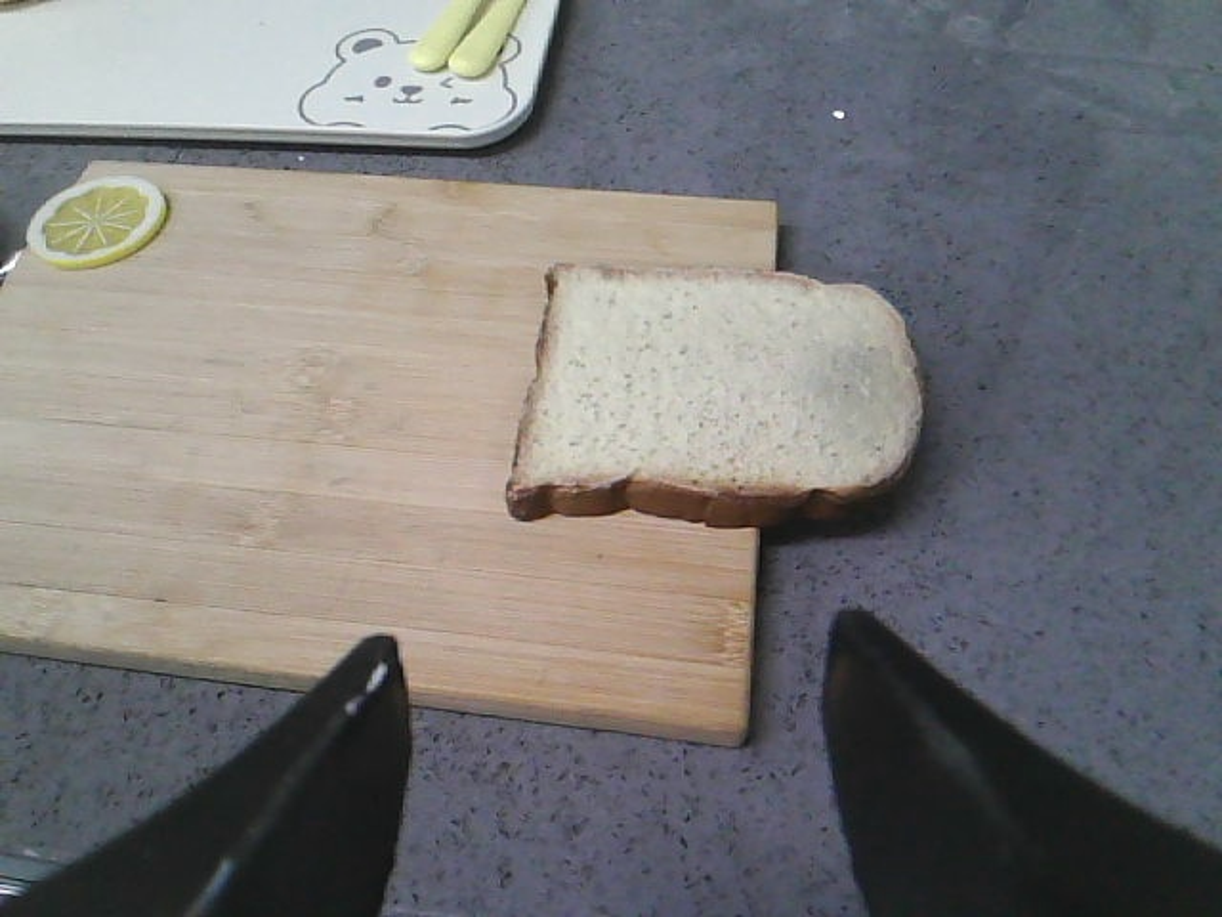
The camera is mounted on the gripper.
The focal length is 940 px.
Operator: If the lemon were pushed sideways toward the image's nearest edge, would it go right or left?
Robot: Left.
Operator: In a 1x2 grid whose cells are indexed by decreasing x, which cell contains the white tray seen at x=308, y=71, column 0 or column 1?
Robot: Column 1.
